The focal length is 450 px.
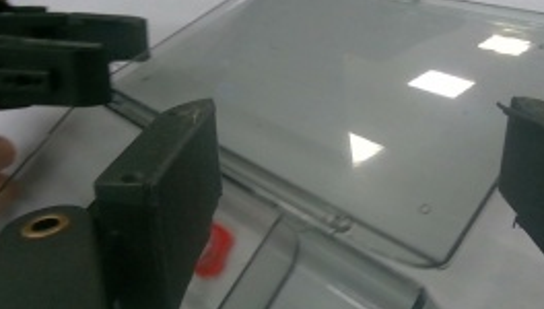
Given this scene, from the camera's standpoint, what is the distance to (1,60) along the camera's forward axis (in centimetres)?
18.0

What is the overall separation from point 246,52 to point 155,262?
19.0cm

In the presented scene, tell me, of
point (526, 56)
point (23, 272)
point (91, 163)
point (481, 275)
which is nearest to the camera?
point (23, 272)

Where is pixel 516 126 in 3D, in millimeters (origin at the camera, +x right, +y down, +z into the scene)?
(51, -6, 88)

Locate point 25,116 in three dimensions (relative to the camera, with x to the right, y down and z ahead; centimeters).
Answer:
(-16.6, -2.7, 32.8)

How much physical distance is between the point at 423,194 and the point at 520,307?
49 millimetres

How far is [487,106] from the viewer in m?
0.166

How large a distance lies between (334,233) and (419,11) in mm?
134

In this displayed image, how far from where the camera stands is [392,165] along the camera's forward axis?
173mm

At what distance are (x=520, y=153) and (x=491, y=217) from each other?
0.068 m

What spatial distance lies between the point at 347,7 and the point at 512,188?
0.538ft

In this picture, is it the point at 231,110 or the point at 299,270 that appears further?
the point at 231,110

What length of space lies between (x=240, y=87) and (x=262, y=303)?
11.5 centimetres

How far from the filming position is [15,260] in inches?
2.64

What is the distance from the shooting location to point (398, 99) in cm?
18.7

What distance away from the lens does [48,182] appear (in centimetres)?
27.9

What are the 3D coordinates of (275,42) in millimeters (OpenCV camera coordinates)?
(2, -61, 243)

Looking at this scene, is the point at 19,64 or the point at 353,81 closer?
the point at 19,64

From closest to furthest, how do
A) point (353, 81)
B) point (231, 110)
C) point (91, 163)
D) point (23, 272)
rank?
point (23, 272) < point (353, 81) < point (231, 110) < point (91, 163)

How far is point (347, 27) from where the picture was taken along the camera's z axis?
223mm

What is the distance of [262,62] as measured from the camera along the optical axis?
9.44 inches

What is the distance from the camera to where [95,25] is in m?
0.241
